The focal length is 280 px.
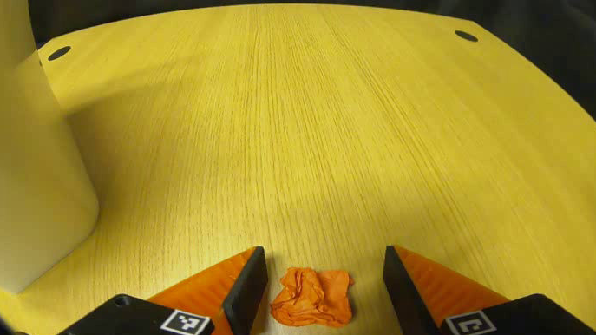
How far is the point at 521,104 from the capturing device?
29.6 cm

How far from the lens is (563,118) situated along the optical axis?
0.279 metres

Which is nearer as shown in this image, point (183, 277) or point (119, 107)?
point (183, 277)

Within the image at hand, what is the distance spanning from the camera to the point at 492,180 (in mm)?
210

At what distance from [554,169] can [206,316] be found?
0.357m

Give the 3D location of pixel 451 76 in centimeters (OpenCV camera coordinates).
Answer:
(21.6, -14.2, 32.5)

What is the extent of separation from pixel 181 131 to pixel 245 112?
0.066m

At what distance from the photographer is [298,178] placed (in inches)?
8.26

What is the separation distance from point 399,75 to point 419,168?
0.553ft

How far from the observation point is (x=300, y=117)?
0.255 m

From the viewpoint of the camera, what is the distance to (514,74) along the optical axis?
1.168 feet

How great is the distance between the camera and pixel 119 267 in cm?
15.4

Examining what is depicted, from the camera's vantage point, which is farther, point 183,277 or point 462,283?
point 183,277

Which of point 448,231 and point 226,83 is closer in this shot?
point 448,231

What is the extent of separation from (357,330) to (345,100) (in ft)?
0.781

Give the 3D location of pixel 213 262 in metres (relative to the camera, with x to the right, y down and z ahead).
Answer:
(-0.056, 0.071, 0.165)

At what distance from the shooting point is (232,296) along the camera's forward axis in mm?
105
